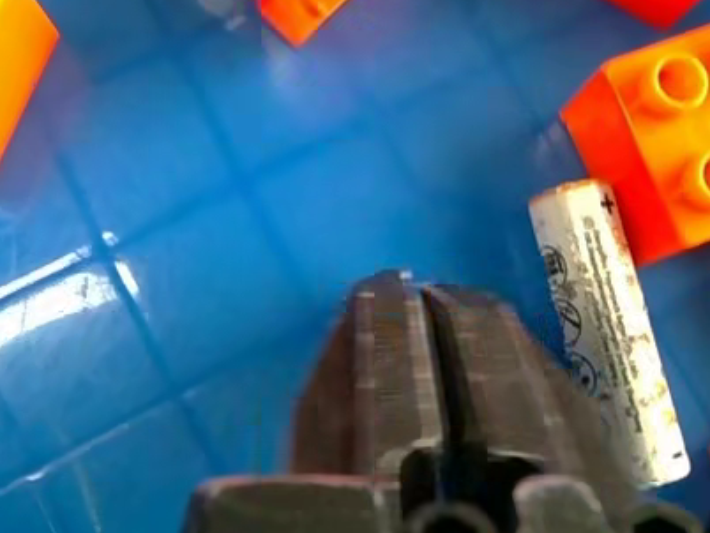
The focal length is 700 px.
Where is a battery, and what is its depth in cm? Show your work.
Position in the image: (608, 322)
Edges: (564, 183), (650, 487)
Size in the image = √((650 - 564)² + (487 - 183)²) = 316 px
Physical size ≈ 4.8 cm
Depth = focal length × physical size / size in the image = 700 × 4.8 / 316 = 10.6 cm
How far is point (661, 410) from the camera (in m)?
0.11
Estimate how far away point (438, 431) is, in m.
0.07
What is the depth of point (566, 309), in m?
0.11
